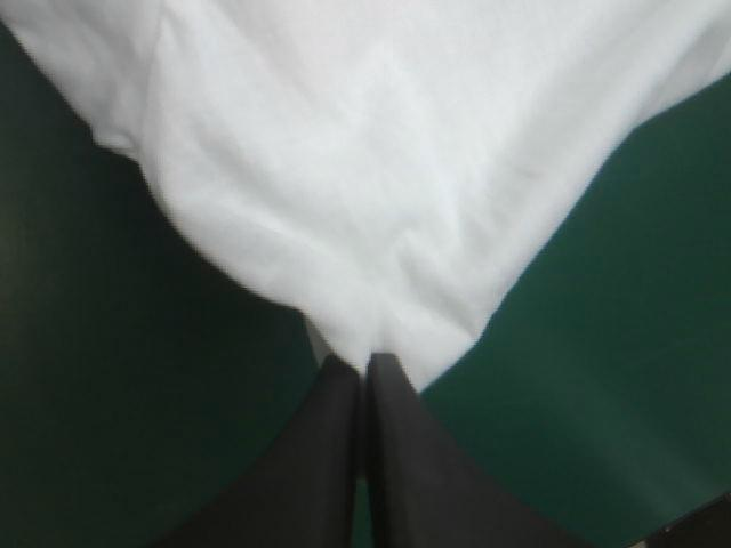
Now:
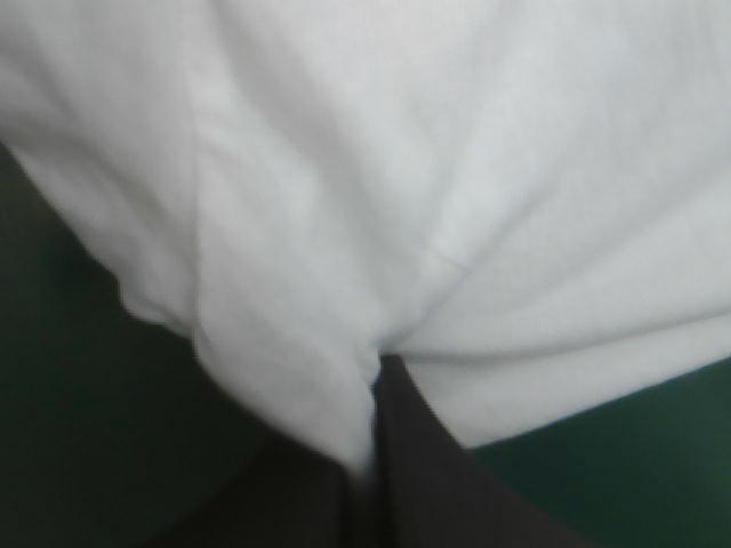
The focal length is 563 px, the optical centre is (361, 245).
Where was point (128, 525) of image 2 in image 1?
[124, 349]
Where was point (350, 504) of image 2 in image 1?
on the gripper
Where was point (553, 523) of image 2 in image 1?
on the gripper
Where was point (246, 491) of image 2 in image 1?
on the gripper
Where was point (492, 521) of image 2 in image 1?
on the gripper
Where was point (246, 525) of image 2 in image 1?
on the gripper
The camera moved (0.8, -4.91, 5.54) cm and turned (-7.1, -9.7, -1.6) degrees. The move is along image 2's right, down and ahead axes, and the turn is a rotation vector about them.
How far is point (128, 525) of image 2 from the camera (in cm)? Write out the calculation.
Same point in image 1: (124, 349)
Lens distortion: small
Without the rotation = (124, 349) rotated by (7.1, 9.7, 1.6) degrees = (231, 269)
Parallax in y = 269 − 525 = -256 px
Pixels from centre = 269 − 245 = 24 px
Depth = (focal length × move down − pixels from centre × move ahead) / parallax = (563 × (-4.91) − 24 × 5.54) / (-256) = (-2764.33 − 132.96) / (-256) = -2897.29 / (-256) = 11.3 cm
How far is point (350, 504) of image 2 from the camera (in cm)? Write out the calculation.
Same point in image 1: it moves with the camera, so can't triangulate
Estimated depth ≈ 8.5 cm
